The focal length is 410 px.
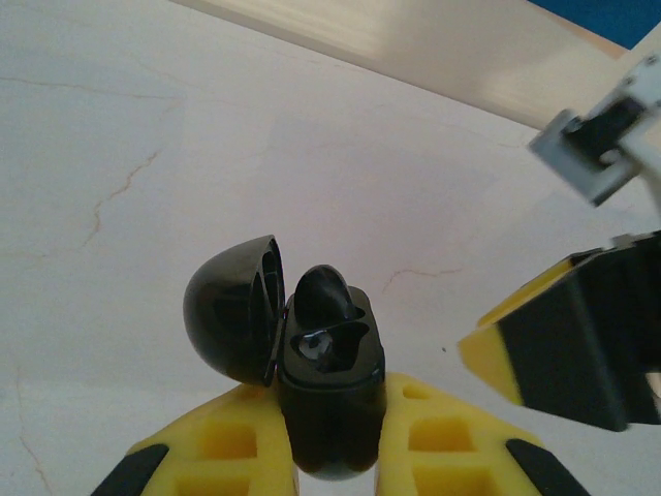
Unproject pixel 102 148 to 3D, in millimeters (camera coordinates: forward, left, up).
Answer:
(293, 166, 71)

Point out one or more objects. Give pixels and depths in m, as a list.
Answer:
- black charging case (331,413): 0.069 m

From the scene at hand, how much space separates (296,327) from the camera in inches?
3.40

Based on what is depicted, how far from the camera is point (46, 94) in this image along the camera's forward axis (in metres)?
0.30

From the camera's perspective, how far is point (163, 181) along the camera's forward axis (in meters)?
0.30

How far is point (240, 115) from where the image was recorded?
369 millimetres

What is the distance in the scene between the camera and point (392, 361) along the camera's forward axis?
286 mm

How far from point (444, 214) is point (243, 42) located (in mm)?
281

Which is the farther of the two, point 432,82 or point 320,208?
point 432,82

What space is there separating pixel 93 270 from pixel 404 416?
0.23 metres

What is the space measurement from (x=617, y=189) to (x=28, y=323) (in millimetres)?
291

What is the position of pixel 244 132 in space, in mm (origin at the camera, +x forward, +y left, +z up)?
(358, 77, 100)

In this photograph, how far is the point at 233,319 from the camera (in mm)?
71

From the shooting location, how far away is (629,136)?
157mm

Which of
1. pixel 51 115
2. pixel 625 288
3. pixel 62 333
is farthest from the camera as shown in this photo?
pixel 51 115

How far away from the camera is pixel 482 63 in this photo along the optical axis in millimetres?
543

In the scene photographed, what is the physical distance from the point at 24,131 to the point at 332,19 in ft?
1.16

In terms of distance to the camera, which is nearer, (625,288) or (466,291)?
(625,288)
